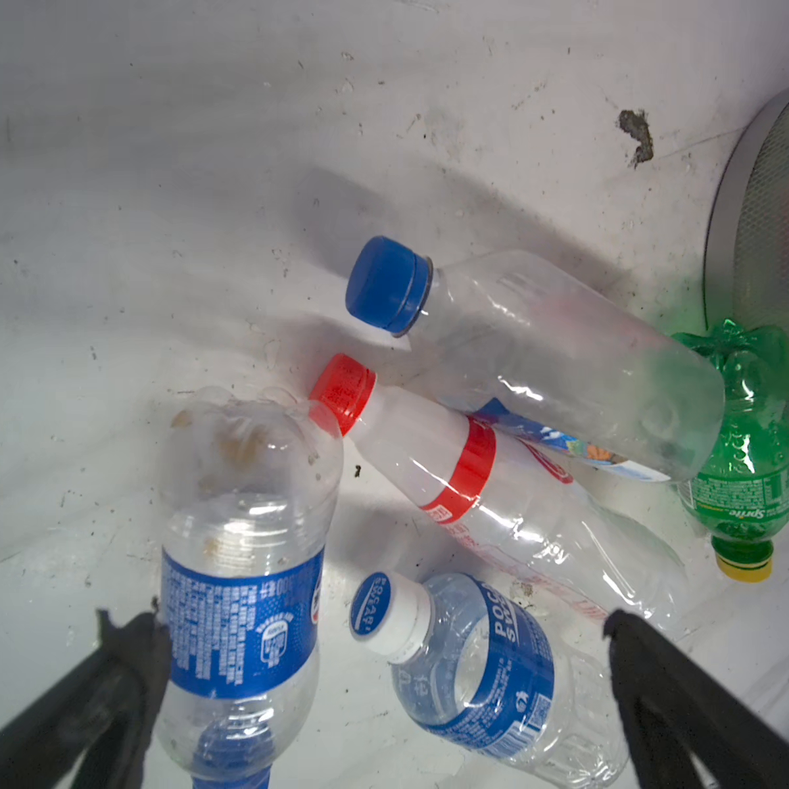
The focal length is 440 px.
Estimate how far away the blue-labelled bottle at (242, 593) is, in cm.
14.1
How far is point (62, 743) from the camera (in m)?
0.066
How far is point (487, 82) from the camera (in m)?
0.202
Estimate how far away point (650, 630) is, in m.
0.086
